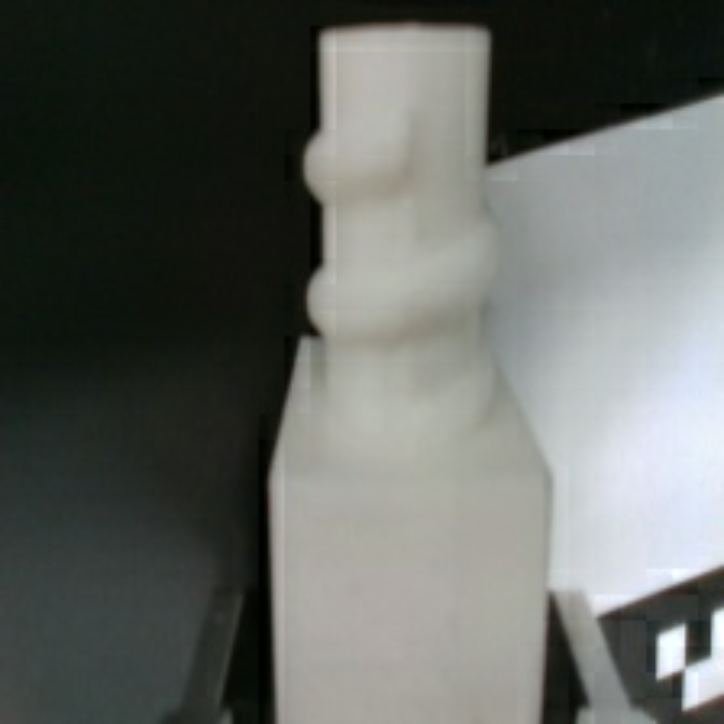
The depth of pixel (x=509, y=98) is 8 cm.
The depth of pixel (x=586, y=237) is 9 cm.
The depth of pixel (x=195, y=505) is 9 cm.
